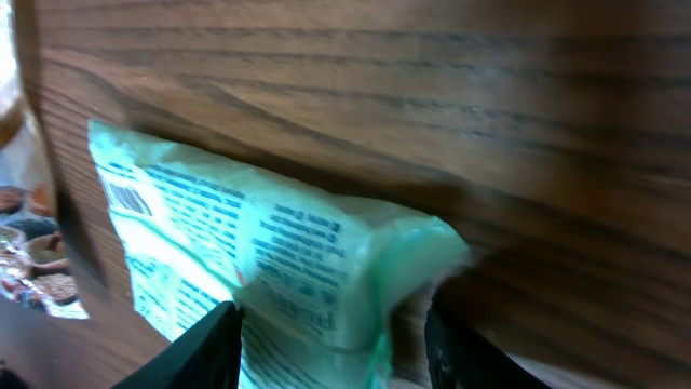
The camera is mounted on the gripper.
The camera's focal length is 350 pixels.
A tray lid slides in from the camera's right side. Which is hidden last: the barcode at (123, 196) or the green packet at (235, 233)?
the barcode
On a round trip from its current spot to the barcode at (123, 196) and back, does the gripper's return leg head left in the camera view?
no
